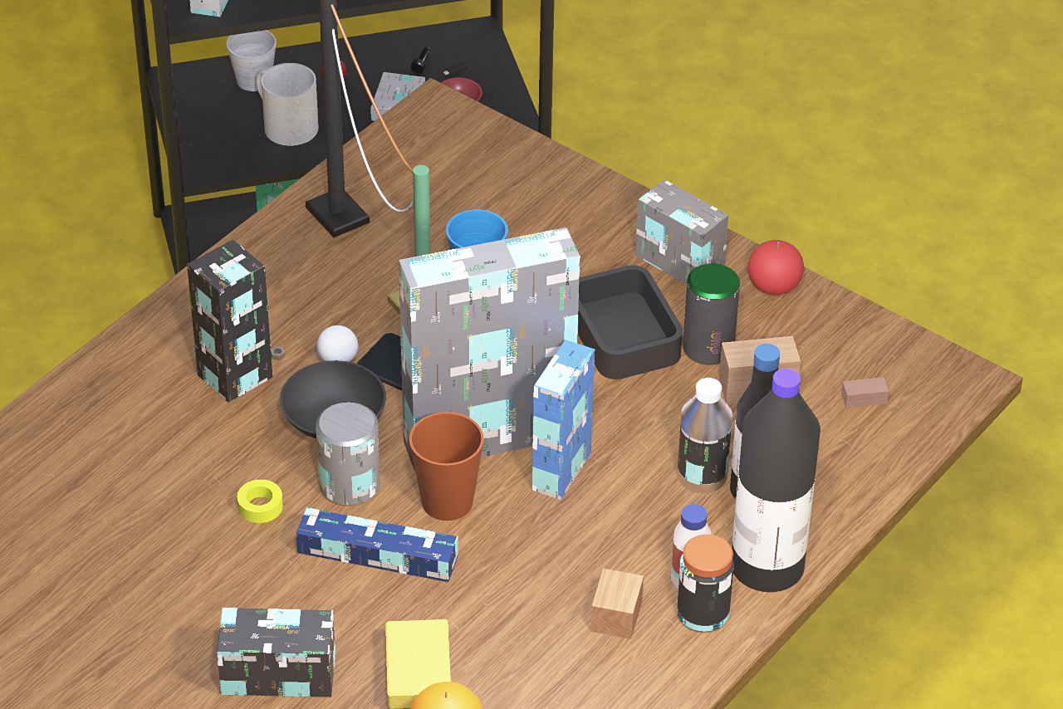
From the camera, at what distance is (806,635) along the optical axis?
4.337 m

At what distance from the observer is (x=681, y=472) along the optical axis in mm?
3504

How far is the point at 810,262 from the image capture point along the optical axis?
16.199 ft

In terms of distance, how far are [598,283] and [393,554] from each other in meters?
0.533

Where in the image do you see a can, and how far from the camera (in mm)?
(710, 311), 3598 mm

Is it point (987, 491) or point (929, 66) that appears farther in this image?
point (929, 66)

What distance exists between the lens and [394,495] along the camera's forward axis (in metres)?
3.499

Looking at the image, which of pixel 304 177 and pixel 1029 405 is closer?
pixel 304 177

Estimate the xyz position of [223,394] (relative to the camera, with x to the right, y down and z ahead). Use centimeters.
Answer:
(-38.5, 5.0, 360.7)

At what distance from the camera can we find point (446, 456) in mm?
3483

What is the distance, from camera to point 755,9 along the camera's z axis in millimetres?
5448

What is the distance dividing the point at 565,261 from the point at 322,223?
58.4cm

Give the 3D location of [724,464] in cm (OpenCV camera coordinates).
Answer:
(23.4, 13.3, 348.8)

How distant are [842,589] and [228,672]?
4.654ft

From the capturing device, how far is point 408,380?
3446 mm

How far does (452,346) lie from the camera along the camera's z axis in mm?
3399

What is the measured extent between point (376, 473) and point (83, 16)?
7.173ft
